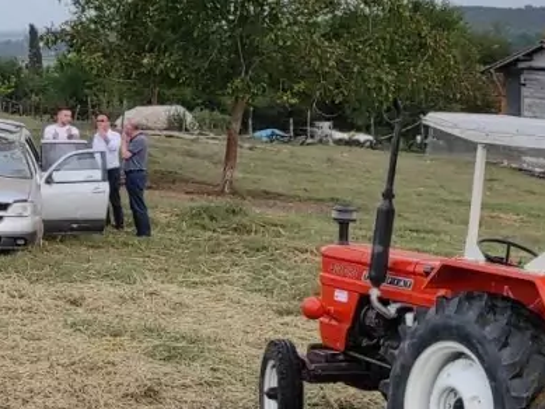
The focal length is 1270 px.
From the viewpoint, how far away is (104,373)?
8.78 meters

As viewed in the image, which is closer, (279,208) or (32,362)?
(32,362)

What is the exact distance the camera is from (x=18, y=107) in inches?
1737

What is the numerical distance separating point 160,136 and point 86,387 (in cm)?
2703

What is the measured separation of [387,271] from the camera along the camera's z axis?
271 inches

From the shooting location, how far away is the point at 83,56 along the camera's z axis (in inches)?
911

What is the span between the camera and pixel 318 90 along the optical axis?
23.1 meters

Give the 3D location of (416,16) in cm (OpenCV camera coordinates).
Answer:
(272, -355, 2370)

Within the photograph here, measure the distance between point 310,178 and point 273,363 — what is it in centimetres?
2056

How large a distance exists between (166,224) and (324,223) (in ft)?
9.41

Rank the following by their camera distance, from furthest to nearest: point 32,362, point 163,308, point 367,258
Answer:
point 163,308 → point 32,362 → point 367,258

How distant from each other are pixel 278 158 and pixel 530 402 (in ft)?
86.7

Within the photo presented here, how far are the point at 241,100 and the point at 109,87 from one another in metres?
2.70

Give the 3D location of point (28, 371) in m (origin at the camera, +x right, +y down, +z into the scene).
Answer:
(-1.62, 1.11, 8.65)

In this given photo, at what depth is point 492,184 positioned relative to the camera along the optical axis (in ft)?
20.9

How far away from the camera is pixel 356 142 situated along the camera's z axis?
139 ft

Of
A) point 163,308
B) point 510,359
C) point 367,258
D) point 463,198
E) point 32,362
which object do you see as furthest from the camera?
point 463,198

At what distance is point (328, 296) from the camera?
7723 millimetres

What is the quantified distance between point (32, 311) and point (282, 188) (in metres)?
14.9

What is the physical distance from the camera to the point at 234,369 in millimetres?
9325

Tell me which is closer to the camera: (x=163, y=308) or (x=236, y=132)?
(x=163, y=308)

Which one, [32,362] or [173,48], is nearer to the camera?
[32,362]

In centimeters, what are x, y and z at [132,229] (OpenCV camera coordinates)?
(-188, 32, 1726)
